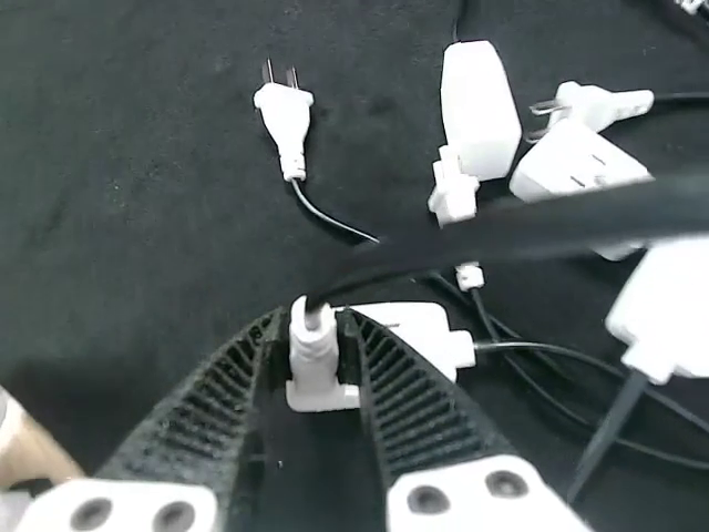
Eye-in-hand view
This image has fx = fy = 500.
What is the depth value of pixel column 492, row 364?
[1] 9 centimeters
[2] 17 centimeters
2
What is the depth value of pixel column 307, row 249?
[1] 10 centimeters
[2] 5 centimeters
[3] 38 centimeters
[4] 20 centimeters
4
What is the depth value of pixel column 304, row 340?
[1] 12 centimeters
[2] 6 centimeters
1
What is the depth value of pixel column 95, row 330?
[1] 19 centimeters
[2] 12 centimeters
1
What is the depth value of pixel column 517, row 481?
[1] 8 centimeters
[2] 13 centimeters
1
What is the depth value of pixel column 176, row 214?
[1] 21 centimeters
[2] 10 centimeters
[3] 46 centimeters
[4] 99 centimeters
1
